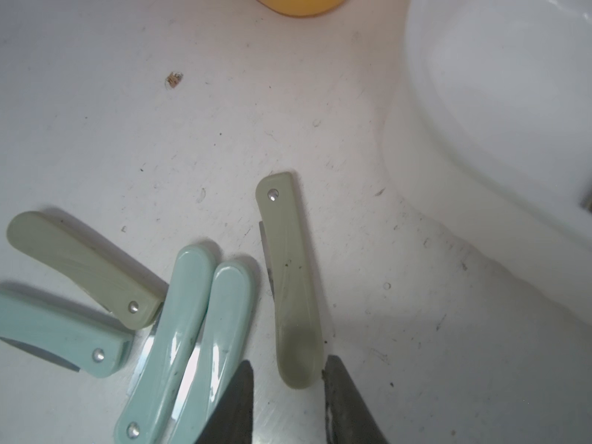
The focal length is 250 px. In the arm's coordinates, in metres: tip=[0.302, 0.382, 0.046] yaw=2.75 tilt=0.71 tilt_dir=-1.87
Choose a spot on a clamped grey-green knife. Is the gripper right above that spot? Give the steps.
Clamped grey-green knife: pixel (298, 330)
Going straight down, the gripper lands at: (282, 358)
Gap right in the picture ≈ 0.008 m
Gap up in the picture ≈ 0.012 m
Picture right, in the arm's axes = (cos(yaw), sin(yaw)) = (cos(2.75), sin(2.75)) = (-0.924, 0.382)
Picture up, in the arm's axes = (-sin(yaw), cos(yaw)) = (-0.382, -0.924)
Move = gap right · picture right + gap up · picture up = 0.008 · (-0.924, 0.382) + 0.012 · (-0.382, -0.924) = (-0.012, -0.008) m
Goal = tip + move = (0.302, 0.382) + (-0.012, -0.008) = (0.290, 0.374) m
Length of the move = √((-0.012)² + (-0.008)²) = 0.014 m
Lined up (within 0.02 m)? 0.014 < 0.02, so yes
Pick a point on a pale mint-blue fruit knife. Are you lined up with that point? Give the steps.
Pale mint-blue fruit knife: pixel (67, 338)
Going straight down, the gripper lands at: (282, 358)
Gap right in the picture ≈ -0.111 m
Gap up in the picture ≈ 0.005 m
Picture right, in the arm's axes = (cos(yaw), sin(yaw)) = (cos(2.75), sin(2.75)) = (-0.924, 0.382)
Picture up, in the arm's axes = (-sin(yaw), cos(yaw)) = (-0.382, -0.924)
Move = gap right · picture right + gap up · picture up = -0.111 · (-0.924, 0.382) + 0.005 · (-0.382, -0.924) = (0.101, -0.047) m
Goal = tip + move = (0.302, 0.382) + (0.101, -0.047) = (0.403, 0.335) m
Length of the move = √(0.101² + (-0.047)²) = 0.111 m
Lined up (within 0.02 m)? 0.111 ≥ 0.02, so no
